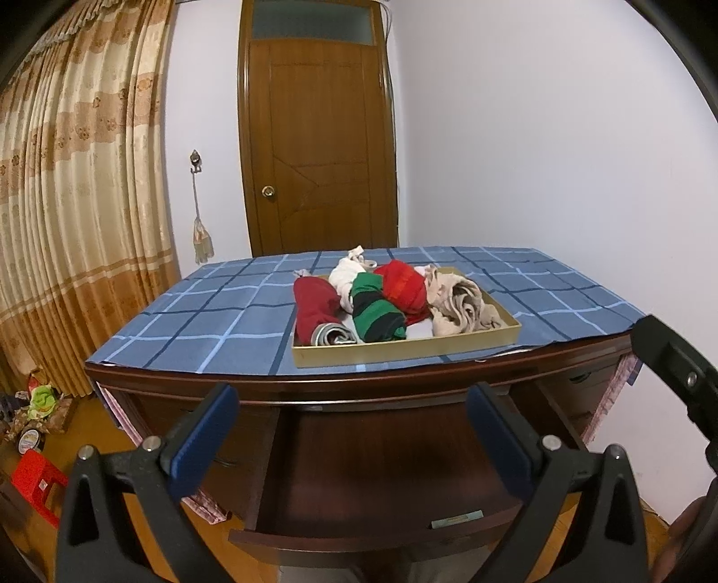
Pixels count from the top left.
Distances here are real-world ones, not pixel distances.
line length the spot at column 170, row 373 to the spot at column 235, row 110: 1378 millimeters.
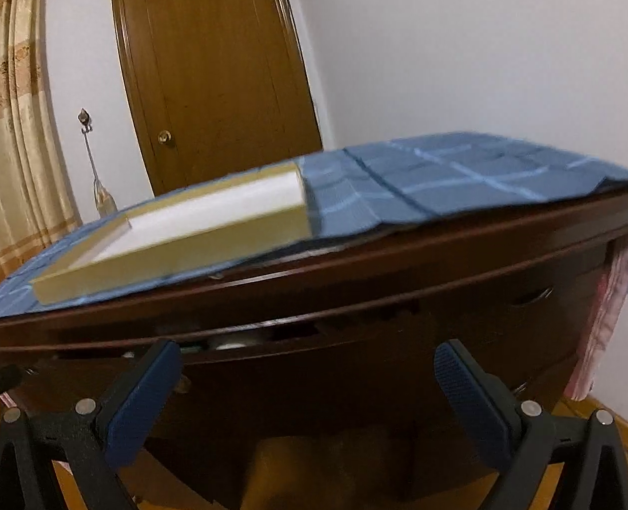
line length the spot at column 297, row 250 to the spot at column 50, row 146: 1512 millimeters.
